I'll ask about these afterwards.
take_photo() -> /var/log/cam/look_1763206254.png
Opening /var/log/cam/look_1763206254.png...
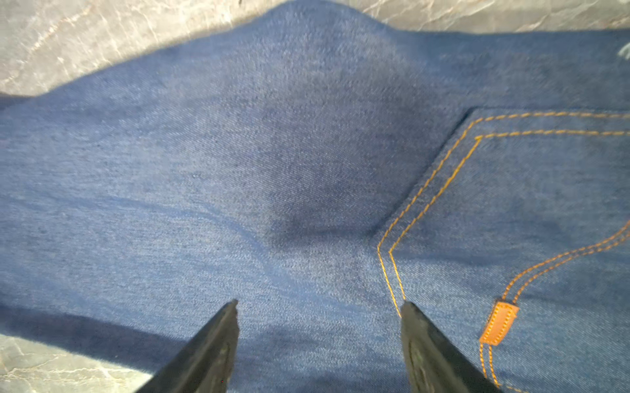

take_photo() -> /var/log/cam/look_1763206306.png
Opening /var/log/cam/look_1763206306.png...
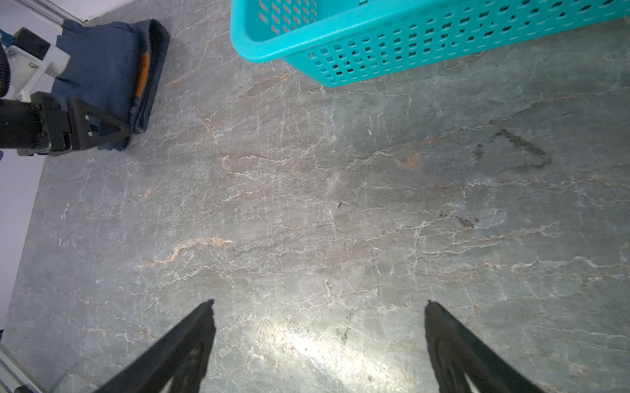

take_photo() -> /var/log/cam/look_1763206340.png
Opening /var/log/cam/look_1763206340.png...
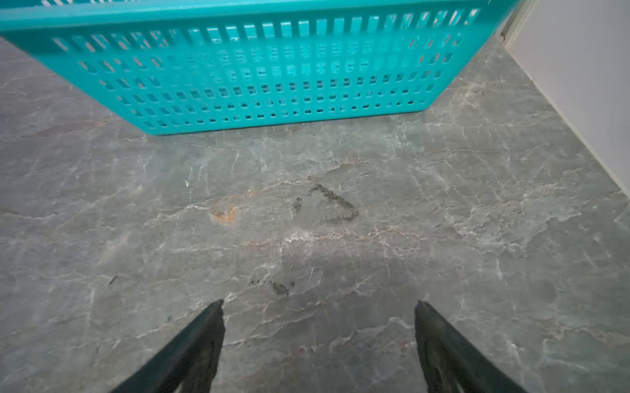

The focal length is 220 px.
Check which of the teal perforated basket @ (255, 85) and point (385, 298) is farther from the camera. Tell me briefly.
the teal perforated basket @ (255, 85)

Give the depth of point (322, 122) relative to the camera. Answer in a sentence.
It's about 21.4cm away.

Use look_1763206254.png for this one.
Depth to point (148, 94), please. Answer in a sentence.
The depth is 13.2cm.

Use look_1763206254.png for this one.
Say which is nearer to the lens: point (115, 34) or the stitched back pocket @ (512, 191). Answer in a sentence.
It's the stitched back pocket @ (512, 191).

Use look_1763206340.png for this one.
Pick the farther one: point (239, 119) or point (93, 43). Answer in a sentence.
The farther one is point (239, 119).

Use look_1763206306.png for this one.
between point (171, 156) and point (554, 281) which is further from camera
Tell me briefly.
Point (171, 156), by depth.

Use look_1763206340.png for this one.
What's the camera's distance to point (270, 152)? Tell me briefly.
About 19.5cm from the camera.

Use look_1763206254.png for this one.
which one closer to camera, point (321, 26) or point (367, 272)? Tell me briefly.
Should be point (321, 26).

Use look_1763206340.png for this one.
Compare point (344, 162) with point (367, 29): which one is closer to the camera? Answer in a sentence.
The nearer one is point (367, 29).

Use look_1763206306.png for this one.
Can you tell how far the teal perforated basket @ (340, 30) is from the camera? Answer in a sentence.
The depth is 12.8cm.

